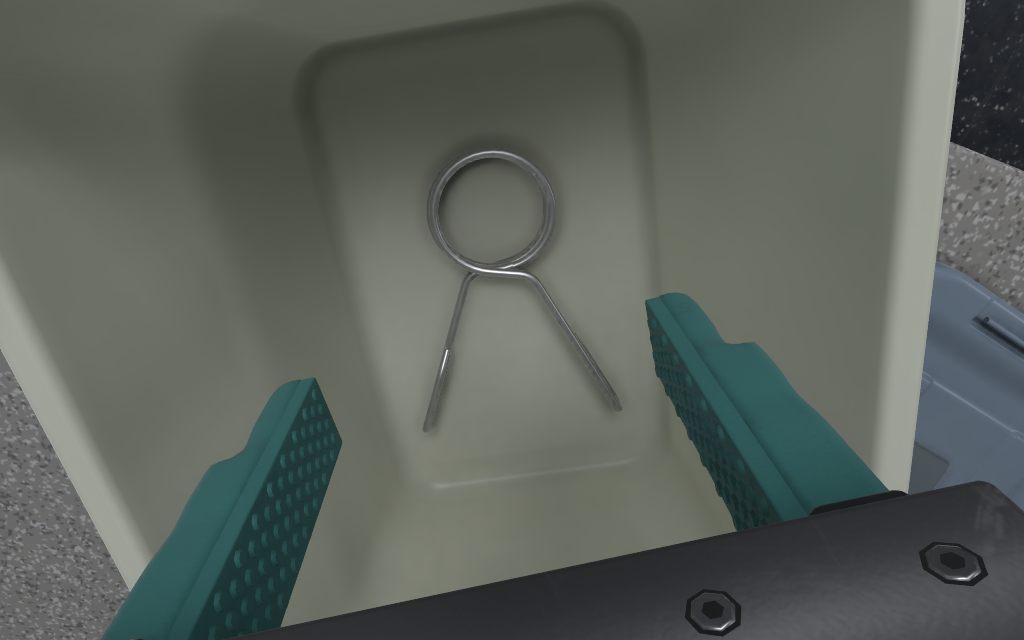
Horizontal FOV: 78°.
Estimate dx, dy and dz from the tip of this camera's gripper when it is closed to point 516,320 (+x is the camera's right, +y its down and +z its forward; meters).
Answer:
(0.008, -0.013, 0.176)

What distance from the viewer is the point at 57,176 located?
0.15m

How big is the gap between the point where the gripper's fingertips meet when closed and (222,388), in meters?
0.10

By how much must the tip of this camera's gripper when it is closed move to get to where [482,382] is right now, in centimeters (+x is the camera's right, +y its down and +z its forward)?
(-1.0, 2.1, 19.0)

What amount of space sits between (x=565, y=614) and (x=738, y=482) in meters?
0.05

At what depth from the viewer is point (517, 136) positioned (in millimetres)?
291

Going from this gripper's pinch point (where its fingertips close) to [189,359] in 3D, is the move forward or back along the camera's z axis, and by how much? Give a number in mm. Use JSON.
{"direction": "forward", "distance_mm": 39}

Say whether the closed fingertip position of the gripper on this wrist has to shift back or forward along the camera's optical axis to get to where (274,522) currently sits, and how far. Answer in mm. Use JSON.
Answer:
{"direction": "back", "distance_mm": 37}

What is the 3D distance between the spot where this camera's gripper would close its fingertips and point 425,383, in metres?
0.20

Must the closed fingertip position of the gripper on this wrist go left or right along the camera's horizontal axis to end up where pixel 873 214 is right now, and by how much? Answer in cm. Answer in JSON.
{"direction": "right", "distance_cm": 8.5}

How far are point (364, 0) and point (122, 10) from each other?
6.8 cm

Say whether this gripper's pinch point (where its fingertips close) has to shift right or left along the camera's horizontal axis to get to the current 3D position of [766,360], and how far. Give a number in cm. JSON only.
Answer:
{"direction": "right", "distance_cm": 5.1}

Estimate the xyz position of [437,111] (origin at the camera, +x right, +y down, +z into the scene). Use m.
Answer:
(-0.034, -0.095, 0.286)

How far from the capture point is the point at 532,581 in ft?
0.21

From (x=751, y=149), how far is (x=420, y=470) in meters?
0.26

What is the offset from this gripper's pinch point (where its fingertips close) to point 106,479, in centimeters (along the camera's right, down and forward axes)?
(-9.4, 2.7, 0.4)

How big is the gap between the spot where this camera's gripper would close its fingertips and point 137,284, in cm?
10.1

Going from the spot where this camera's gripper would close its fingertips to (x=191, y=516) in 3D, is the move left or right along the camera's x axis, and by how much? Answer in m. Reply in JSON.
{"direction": "left", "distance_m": 0.050}

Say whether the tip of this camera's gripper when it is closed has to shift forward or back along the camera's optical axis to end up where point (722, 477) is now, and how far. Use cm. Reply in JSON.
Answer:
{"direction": "back", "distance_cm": 4.8}

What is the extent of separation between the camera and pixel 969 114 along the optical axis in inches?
45.97
